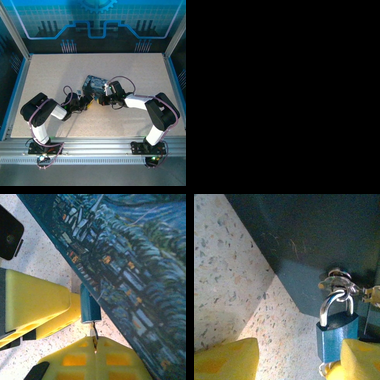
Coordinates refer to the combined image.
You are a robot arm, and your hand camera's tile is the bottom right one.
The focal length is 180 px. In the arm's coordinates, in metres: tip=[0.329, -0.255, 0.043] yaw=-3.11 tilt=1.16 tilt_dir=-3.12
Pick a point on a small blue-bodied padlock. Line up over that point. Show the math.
Small blue-bodied padlock: at (337, 330)
Spot straight below the gripper: (248, 329)
Error right in the picture ~ 0.015 m
Error up in the picture ~ 0.005 m
Picture right, in the arm's axes = (cos(yaw), sin(yaw)) = (cos(-3.11), sin(-3.11)) = (-1.000, -0.032)
Picture up, in the arm's axes = (-sin(yaw), cos(yaw)) = (0.032, -1.000)
Move = error right * picture right + error up * picture up = 0.015 * (-1.000, -0.032) + 0.005 * (0.032, -1.000) = (-0.015, -0.005) m
Target = tip + move = (0.329, -0.255) + (-0.015, -0.005) = (0.314, -0.260) m
Distance to move = sqrt((-0.015)**2 + (-0.005)**2) = 0.016 m
Already lined up (within 0.02 m)? 0.016 < 0.02, so yes
